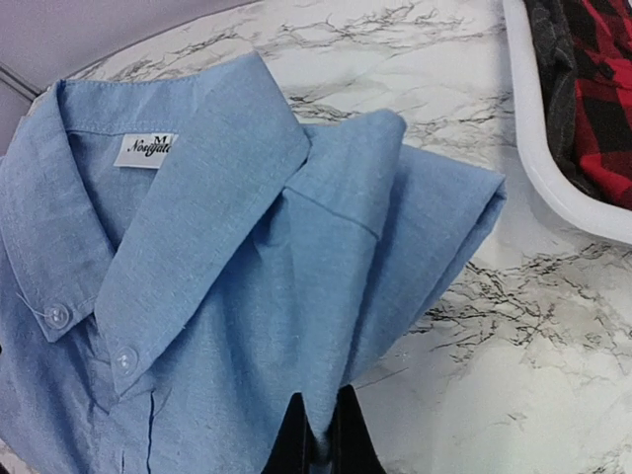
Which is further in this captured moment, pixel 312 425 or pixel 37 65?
pixel 37 65

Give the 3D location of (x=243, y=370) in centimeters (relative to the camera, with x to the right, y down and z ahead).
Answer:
(-2.3, 4.9, 11.3)

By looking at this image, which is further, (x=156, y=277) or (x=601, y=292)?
(x=601, y=292)

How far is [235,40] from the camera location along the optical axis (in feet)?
1.167

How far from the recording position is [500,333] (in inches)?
7.36

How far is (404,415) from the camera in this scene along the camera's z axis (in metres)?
0.190

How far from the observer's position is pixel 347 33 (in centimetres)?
30.5

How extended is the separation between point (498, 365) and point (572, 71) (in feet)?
0.567

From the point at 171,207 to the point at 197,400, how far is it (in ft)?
0.234

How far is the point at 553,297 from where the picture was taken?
0.181 metres

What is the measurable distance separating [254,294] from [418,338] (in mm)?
132

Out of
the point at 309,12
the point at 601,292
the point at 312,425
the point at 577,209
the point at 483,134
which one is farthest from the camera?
the point at 309,12

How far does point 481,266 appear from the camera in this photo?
8.02 inches

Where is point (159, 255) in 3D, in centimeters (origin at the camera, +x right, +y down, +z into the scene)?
(-5.2, 0.7, 11.1)

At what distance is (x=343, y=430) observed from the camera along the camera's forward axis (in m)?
0.071

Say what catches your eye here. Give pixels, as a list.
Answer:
- red-and-black plaid garment [593, 88]
- cloth [218, 276]

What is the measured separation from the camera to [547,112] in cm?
13.1

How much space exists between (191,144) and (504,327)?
0.669 ft
